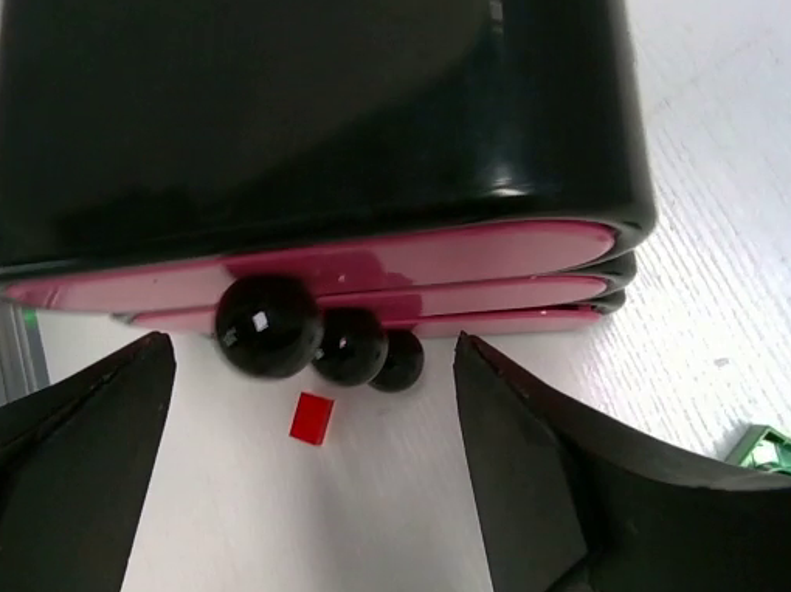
If the image is split into two equal columns numbered 0 and 1 from the left, which holds the round black knob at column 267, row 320, column 0 or column 1?
Answer: column 0
If a reach ended at the round black knob instead of the small dark green lego at column 763, row 450, which way must the arm go to fix it, left or right?
Answer: right
With one ping from a sonar on the camera, would it pick up the echo off the small dark green lego at column 763, row 450 before the one off the round black knob?
Answer: no
Consider two claims. First: the small dark green lego at column 763, row 450 is farther from the lens than the round black knob. Second: the round black knob is farther from the lens than the small dark green lego at column 763, row 450. Which one is wrong, the second claim or the first claim?
Answer: the second claim
If objects in the photo were listed from top to bottom, which of the small dark green lego at column 763, row 450 or the round black knob would come later?
Answer: the small dark green lego
